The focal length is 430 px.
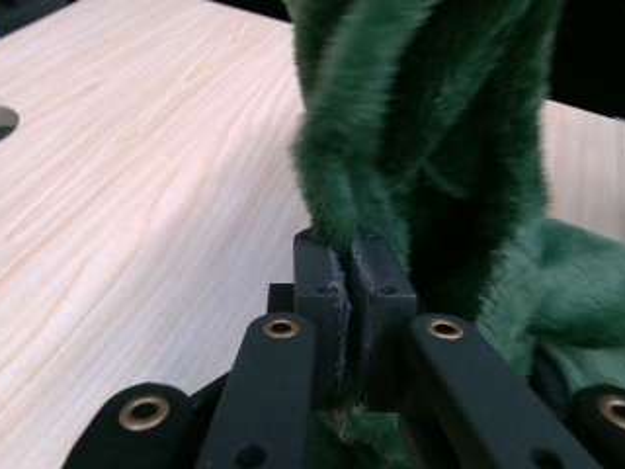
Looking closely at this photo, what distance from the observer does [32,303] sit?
0.667 ft

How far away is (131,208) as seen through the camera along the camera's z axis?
0.25 m

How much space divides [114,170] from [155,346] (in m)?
0.13

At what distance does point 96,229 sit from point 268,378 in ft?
0.69

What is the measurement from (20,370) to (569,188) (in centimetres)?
33.8

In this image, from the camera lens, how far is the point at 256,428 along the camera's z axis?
51mm

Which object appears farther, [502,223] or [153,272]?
[153,272]

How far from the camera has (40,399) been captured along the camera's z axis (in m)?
0.18

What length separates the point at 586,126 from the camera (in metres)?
0.34

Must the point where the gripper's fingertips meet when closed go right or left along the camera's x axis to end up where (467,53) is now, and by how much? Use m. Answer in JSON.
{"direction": "right", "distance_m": 0.036}

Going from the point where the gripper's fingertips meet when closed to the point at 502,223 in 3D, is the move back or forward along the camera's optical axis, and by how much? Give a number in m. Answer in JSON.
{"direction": "forward", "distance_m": 0.026}

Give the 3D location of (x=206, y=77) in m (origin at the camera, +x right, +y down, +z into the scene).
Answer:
(-0.086, -0.127, 0.340)

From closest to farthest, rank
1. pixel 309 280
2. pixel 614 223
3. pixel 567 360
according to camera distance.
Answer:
1. pixel 309 280
2. pixel 567 360
3. pixel 614 223

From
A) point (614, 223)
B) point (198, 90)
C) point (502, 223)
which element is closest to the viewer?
point (502, 223)

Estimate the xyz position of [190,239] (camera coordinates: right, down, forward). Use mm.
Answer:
(-69, 3, 237)

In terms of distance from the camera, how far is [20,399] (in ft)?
0.58

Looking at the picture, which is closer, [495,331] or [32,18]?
[495,331]

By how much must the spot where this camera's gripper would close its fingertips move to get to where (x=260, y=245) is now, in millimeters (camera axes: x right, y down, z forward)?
(-35, -1, 126)

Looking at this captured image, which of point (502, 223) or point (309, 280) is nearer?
point (309, 280)

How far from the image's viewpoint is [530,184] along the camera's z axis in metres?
0.13

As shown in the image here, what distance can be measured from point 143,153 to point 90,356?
0.14 m

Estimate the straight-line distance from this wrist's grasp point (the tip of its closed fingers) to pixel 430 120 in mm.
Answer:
52

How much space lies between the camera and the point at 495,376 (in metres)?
0.06

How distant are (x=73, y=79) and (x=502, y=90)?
324mm

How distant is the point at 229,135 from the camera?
0.30 meters

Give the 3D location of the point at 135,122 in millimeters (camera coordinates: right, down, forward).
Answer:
(-126, -80, 298)

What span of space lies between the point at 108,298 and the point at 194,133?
0.441 ft
